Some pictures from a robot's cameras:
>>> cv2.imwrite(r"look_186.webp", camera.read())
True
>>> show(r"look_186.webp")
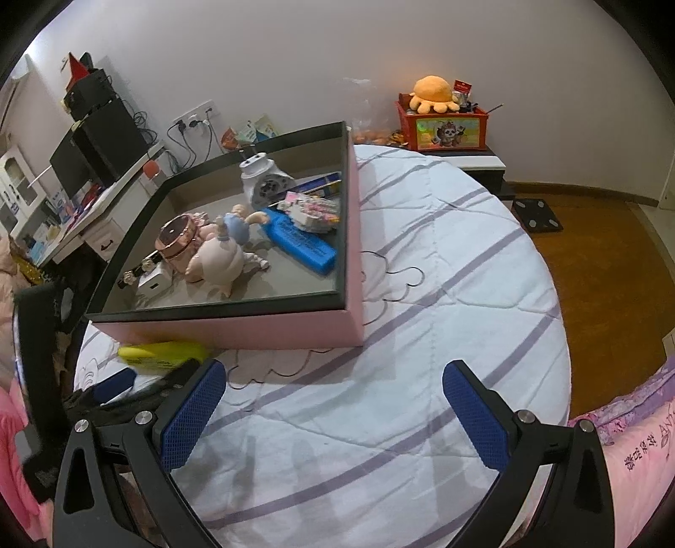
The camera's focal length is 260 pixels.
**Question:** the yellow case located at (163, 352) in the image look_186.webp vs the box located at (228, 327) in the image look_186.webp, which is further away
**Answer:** yellow case

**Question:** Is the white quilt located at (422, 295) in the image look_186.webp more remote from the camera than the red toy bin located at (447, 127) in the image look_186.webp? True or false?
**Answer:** false

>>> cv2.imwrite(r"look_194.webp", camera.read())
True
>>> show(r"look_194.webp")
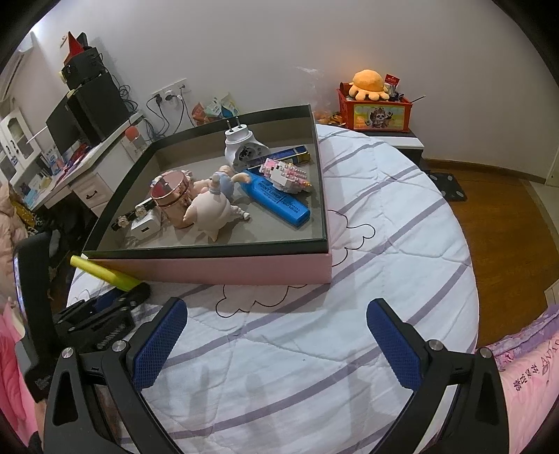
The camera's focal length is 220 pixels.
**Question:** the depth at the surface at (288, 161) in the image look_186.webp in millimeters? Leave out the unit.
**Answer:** 288

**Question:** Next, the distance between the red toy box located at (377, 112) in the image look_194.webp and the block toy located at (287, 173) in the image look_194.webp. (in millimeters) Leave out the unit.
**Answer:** 873

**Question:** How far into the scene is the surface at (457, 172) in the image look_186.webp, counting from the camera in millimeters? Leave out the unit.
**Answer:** 239

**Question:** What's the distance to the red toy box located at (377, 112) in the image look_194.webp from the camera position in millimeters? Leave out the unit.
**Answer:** 761

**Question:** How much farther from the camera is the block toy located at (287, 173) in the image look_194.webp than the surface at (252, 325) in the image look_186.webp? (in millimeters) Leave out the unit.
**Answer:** 57

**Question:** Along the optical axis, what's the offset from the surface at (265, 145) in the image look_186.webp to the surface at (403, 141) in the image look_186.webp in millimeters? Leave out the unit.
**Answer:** 629

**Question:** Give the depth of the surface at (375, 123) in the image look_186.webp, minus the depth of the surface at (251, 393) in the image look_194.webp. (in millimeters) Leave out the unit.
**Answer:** 759

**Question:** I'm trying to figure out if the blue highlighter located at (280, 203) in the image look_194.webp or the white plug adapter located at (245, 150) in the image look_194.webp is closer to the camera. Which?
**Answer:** blue highlighter

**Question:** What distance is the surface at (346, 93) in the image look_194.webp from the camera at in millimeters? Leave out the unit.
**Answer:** 819

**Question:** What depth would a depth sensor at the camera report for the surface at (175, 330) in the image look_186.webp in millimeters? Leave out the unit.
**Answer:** 165

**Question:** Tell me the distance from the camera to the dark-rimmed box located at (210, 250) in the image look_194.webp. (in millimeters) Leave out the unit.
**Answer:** 150

